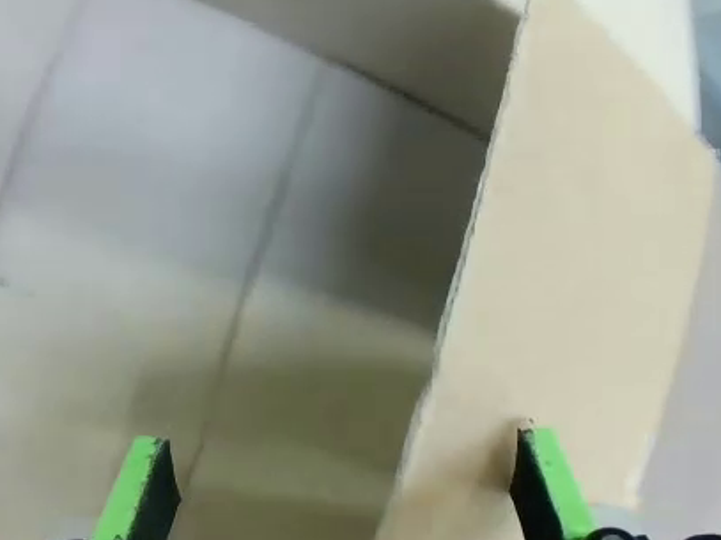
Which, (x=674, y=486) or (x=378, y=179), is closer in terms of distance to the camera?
(x=378, y=179)

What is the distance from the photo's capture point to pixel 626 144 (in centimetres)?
16.0

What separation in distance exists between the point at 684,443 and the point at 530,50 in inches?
13.20

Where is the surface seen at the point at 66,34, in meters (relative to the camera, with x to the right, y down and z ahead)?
(-0.099, -0.081, 0.194)

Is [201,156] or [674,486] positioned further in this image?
[674,486]

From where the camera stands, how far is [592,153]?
0.496 ft

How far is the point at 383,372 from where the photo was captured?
243 mm

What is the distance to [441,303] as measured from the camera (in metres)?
0.251

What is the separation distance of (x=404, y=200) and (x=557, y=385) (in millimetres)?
112

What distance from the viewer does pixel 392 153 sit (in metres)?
0.242

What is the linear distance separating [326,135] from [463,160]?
0.186ft

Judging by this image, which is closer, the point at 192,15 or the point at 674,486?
the point at 192,15

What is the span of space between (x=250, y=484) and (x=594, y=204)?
0.510 ft

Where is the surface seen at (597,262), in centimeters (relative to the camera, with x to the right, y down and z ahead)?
(6.0, -0.2, 15.6)

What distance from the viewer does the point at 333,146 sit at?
23.5 centimetres

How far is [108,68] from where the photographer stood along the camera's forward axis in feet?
0.670

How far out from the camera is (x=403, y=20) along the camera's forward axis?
0.193m

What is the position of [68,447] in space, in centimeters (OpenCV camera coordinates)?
(-10.1, 6.2, 20.4)

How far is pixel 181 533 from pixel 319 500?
2.13 inches

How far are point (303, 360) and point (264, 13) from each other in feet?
0.409

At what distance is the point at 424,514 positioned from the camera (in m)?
0.130
